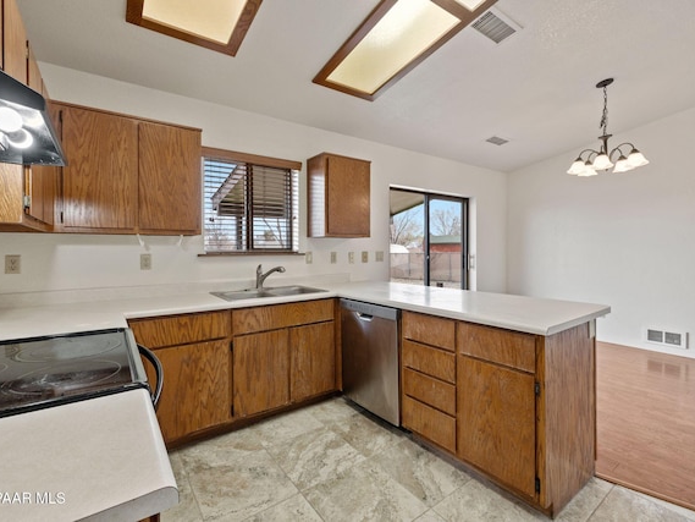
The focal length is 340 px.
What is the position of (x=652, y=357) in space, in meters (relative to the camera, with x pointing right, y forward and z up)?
(3.43, 3.95, -1.09)

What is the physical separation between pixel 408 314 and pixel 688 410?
2411mm

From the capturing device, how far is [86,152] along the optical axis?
195 cm

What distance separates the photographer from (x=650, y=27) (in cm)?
248

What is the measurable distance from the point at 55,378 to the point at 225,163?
2199 mm

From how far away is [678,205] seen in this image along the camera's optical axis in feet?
13.2

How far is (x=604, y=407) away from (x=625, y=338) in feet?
7.29

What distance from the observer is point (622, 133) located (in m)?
4.38

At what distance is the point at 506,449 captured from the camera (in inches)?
65.3

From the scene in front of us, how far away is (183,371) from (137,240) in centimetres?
104

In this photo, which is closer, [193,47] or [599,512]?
[599,512]

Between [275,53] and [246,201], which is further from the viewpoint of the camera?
[246,201]

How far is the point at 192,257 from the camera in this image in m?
2.61

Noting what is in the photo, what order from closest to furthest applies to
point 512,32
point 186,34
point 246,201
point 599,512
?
point 599,512 → point 186,34 → point 512,32 → point 246,201

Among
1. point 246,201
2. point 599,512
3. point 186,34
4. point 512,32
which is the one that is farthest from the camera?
point 246,201

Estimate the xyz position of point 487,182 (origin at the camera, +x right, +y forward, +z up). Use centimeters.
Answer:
(208, 513, 116)

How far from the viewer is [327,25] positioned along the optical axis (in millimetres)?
2056

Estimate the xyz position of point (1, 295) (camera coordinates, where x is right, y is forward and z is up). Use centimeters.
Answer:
(-207, 194, -20)

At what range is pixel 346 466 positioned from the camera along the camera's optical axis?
76.1 inches

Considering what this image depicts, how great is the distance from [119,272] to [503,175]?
17.3 feet

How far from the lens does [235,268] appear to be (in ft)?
9.25

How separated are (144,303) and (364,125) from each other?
8.19 ft

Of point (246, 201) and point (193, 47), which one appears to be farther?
point (246, 201)
